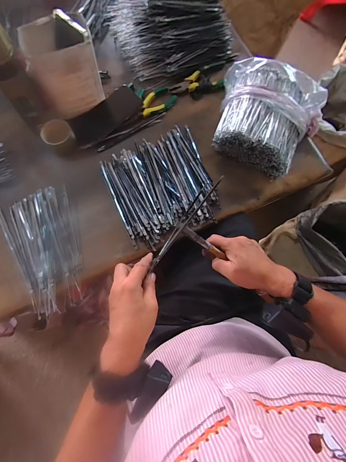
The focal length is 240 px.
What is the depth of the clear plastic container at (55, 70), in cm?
49.5
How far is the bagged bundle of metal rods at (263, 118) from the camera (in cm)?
52.1
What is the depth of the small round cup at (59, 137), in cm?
53.9
